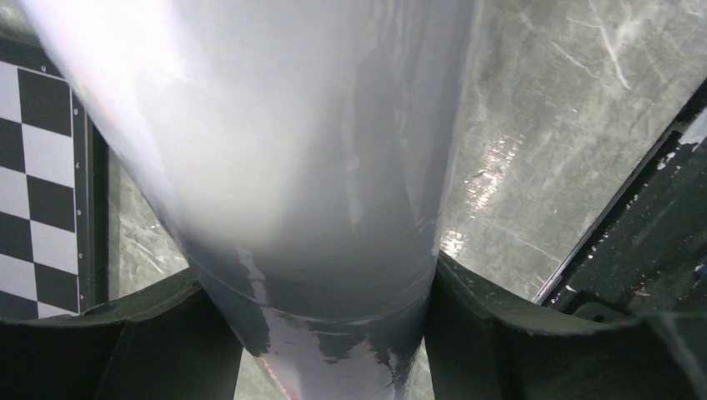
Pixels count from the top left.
* **closest between the surface at x=252, y=216 and the surface at x=510, y=259:** the surface at x=252, y=216
* **closest between the surface at x=591, y=298 and the surface at x=678, y=118:** the surface at x=678, y=118
* **closest between the surface at x=483, y=344 and the surface at x=640, y=44:** the surface at x=483, y=344
* **the surface at x=483, y=344 → the surface at x=510, y=259 length:** 182mm
